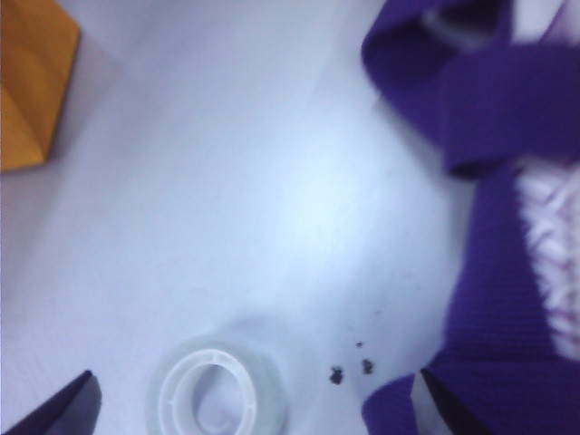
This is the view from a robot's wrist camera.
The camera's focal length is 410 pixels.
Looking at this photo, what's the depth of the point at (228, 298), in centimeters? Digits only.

17.3

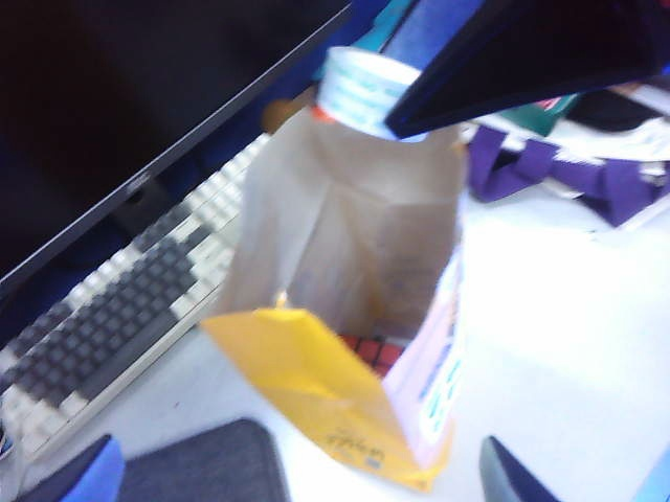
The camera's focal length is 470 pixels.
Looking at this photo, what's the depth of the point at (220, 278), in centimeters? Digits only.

53.9

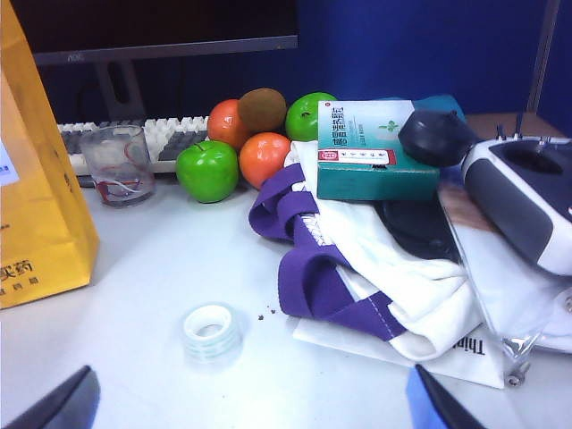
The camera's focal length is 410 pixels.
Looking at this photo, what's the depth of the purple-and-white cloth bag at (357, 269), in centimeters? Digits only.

30.8

